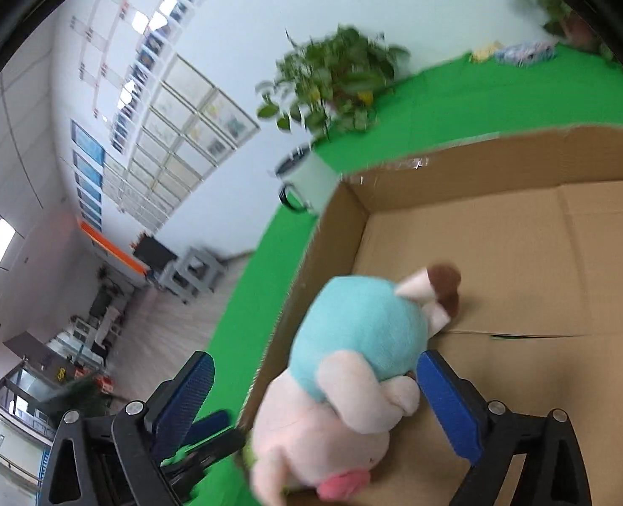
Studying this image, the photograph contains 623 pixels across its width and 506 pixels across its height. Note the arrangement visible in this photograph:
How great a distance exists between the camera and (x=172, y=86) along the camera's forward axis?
141.8cm

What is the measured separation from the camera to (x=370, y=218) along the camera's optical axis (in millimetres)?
364

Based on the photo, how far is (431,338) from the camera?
0.204m

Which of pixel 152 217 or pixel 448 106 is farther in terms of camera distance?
pixel 152 217

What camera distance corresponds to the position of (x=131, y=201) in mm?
3102

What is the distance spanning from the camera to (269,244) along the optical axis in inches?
21.43

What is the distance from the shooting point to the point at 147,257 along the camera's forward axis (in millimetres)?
3770

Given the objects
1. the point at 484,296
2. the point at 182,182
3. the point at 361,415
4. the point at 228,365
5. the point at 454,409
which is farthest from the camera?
the point at 182,182

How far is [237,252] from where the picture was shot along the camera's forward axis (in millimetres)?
3123

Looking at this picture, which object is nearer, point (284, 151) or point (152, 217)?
point (284, 151)

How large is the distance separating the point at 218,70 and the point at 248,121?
1.387ft

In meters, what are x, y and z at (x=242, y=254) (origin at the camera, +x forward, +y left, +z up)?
(3.107, 0.833, -0.008)

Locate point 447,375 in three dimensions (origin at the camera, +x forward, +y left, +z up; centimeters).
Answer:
(8.4, -5.4, -4.7)

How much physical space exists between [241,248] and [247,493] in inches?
114.92

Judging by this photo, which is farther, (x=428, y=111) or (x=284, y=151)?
(x=284, y=151)

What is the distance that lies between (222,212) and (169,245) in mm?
1916

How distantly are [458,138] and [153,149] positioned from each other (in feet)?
8.597

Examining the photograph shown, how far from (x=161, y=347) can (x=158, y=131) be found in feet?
10.072

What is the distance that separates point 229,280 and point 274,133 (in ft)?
6.421

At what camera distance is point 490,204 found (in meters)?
0.237

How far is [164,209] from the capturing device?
297.4 cm

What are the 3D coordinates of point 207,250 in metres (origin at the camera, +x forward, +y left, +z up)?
(3.413, 1.441, 0.056)

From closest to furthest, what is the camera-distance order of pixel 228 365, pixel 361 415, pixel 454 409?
1. pixel 454 409
2. pixel 361 415
3. pixel 228 365
